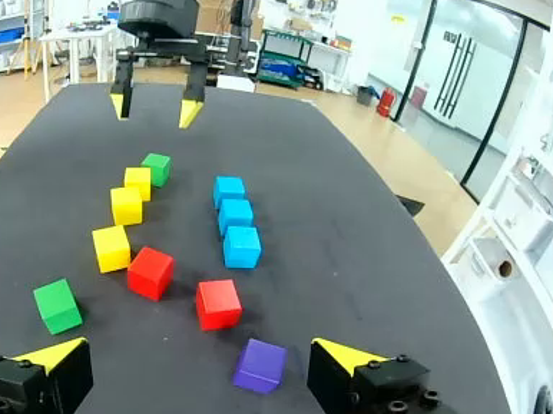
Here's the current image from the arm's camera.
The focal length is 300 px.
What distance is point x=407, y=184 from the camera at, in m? 2.659 meters
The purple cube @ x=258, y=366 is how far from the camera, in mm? 192 millimeters
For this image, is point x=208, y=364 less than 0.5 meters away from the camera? yes
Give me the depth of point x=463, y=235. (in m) 1.343 meters
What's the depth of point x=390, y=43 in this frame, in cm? 425.2 centimeters
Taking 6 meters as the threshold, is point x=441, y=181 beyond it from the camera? no
